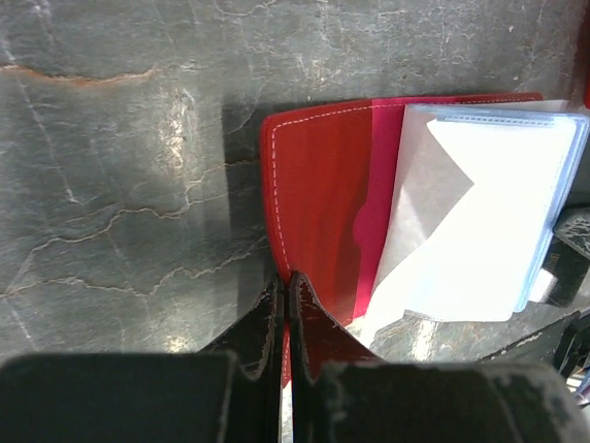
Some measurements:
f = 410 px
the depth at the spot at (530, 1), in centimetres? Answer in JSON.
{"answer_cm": 19.2}
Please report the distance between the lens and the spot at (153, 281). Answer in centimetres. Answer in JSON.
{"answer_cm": 13.4}
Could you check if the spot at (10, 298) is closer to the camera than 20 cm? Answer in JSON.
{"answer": true}
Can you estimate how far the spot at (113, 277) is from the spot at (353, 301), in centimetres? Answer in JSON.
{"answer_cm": 10.6}
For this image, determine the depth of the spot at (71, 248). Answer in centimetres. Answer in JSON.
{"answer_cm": 11.6}
